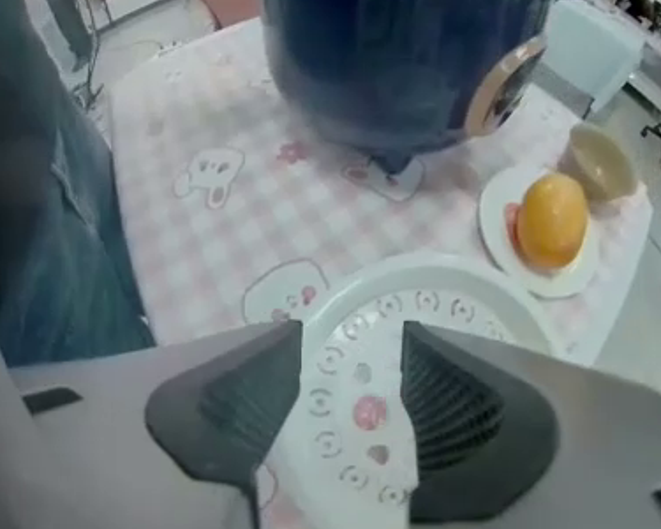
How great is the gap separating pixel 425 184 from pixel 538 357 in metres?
0.24

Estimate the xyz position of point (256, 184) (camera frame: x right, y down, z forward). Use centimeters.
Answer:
(-8.5, -8.7, 28.5)

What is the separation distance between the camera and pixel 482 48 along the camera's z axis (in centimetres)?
12.2

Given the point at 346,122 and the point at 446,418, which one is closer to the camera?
the point at 446,418

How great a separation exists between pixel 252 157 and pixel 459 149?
25.8cm

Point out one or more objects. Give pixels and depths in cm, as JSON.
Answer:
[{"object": "white perforated steamer tray", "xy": [446, 297], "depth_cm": 23.8}]

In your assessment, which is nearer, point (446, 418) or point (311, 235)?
point (446, 418)

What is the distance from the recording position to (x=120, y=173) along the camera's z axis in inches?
11.93

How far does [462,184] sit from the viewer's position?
0.27 meters

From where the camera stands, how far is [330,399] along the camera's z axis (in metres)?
0.22

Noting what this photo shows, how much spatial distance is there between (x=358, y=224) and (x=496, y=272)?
0.447 ft

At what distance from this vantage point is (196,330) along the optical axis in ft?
0.80

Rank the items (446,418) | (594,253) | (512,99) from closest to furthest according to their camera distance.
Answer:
(446,418) → (512,99) → (594,253)

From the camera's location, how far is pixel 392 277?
0.21 meters

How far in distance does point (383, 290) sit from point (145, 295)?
234 mm

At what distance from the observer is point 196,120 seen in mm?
324

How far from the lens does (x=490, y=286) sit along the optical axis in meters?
0.21

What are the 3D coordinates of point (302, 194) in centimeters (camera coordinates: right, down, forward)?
(-3.1, -7.4, 27.9)
